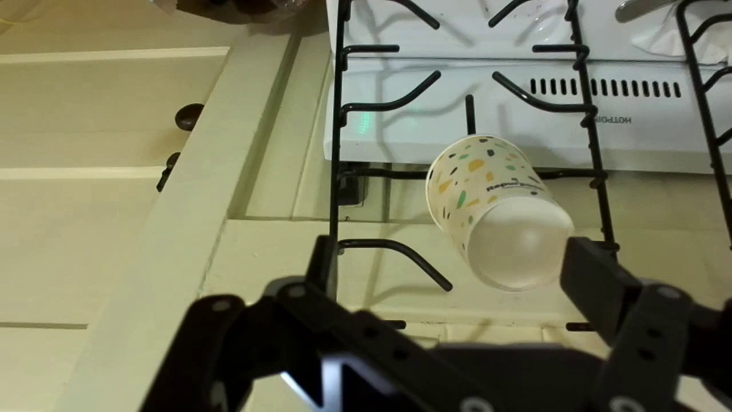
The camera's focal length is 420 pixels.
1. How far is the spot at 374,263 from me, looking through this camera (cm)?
40.4
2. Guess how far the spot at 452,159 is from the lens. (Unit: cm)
30.2
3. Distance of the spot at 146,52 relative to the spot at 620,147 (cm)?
97.5
